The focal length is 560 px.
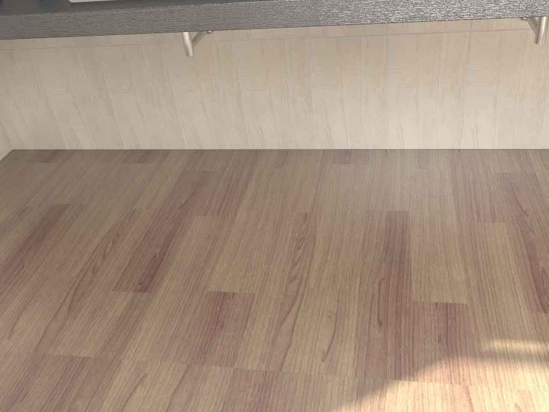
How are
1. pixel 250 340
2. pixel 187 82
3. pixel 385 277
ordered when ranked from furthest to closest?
pixel 187 82, pixel 385 277, pixel 250 340

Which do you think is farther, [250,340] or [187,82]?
[187,82]

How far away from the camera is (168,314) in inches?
67.6

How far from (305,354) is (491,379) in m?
0.48

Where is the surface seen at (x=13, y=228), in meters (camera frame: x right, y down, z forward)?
(-1.02, 0.09, 2.19)

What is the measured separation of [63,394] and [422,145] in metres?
1.65

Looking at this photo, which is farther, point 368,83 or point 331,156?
point 331,156

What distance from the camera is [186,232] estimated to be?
2050 mm

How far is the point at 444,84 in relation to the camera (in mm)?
2179

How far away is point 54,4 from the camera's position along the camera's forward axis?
1.86 metres

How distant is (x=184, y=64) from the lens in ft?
7.65

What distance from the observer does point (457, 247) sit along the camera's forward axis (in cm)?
183

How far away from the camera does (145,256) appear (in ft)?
6.43

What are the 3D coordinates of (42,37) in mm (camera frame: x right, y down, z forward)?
(-757, -550, 1823)

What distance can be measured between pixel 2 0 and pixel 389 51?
1.42 metres

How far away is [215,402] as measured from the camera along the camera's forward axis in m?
1.44

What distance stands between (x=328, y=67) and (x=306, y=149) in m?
0.40

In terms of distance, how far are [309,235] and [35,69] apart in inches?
57.9

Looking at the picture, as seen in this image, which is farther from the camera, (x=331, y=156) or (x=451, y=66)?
(x=331, y=156)

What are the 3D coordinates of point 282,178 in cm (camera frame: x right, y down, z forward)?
(3, -11, 228)

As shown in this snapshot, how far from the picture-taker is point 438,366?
145cm

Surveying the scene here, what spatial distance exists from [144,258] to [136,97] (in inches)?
33.7

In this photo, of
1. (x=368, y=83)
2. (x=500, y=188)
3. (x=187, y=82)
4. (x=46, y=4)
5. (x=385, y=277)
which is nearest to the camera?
(x=385, y=277)
